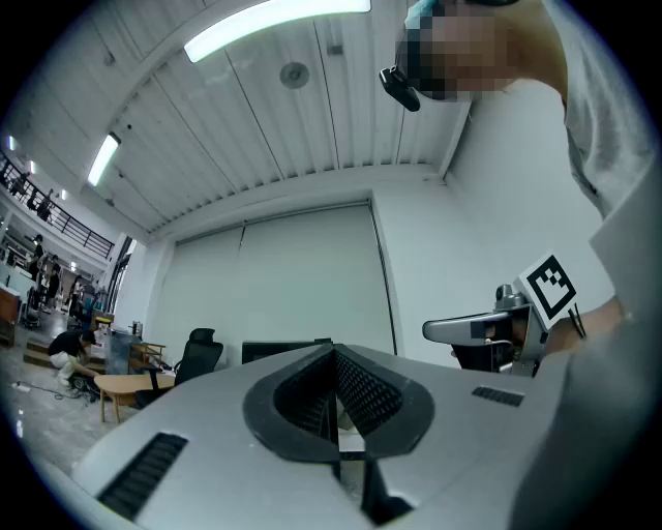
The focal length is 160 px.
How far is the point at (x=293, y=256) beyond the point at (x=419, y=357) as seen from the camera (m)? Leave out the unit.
0.74
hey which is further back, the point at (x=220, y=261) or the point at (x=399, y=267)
point at (x=220, y=261)
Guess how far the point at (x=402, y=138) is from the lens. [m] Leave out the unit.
1.38
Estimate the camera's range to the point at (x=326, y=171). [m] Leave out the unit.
1.81
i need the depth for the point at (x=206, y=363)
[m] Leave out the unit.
1.08
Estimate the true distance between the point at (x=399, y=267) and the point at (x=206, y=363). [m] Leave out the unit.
1.99
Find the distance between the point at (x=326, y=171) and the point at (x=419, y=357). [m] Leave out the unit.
2.19
